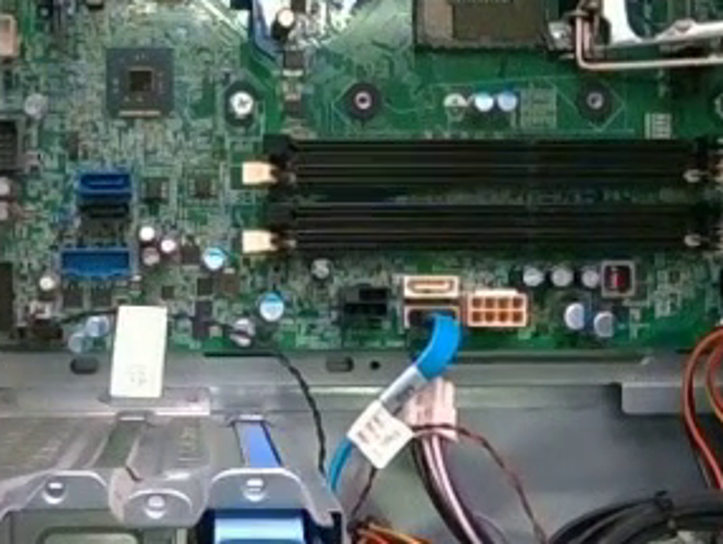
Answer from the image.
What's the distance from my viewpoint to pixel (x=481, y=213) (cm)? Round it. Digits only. 33
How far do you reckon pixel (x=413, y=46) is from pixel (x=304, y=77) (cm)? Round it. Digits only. 4
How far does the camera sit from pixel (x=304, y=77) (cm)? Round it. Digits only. 33
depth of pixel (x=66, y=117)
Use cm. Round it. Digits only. 31
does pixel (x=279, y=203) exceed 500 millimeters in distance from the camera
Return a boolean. false
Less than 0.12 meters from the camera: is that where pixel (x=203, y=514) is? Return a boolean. false
